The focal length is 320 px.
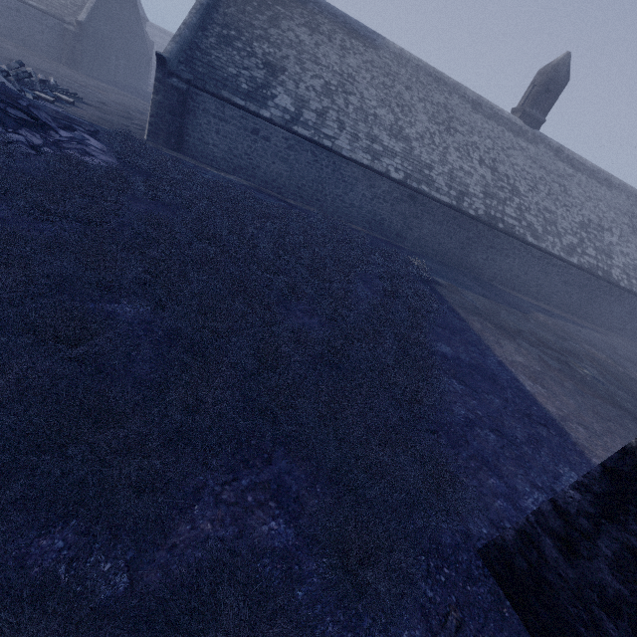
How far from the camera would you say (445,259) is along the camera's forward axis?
18.5m

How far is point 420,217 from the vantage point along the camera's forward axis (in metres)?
17.2

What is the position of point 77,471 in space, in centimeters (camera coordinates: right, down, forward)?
(-175, 111, 231)

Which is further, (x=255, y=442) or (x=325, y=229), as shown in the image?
(x=325, y=229)

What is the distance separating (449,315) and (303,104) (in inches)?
479

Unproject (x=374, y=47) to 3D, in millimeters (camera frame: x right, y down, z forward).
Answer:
(3156, -15222, 17875)

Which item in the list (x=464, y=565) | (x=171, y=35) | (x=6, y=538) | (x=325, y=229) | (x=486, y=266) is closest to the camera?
(x=6, y=538)

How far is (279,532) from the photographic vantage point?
2805 millimetres

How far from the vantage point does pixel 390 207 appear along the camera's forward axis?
16.8 m

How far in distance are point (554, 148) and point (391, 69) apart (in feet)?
42.1

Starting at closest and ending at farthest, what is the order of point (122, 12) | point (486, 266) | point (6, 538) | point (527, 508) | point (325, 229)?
point (6, 538) < point (527, 508) < point (325, 229) < point (486, 266) < point (122, 12)

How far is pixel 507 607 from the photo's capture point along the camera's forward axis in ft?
10.0

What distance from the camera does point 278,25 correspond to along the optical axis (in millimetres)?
15695

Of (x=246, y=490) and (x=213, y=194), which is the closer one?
(x=246, y=490)

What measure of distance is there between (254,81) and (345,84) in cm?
485

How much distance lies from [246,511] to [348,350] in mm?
3187

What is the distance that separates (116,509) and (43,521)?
0.49 meters

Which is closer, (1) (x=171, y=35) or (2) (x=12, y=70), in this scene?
(2) (x=12, y=70)

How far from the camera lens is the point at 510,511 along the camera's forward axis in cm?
413

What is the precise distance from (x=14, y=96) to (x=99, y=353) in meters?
10.8

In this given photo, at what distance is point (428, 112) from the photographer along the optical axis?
1800cm

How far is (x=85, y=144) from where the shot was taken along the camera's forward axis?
30.8ft

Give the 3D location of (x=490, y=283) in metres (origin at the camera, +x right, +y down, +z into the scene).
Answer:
(10.27, -2.11, 19.05)
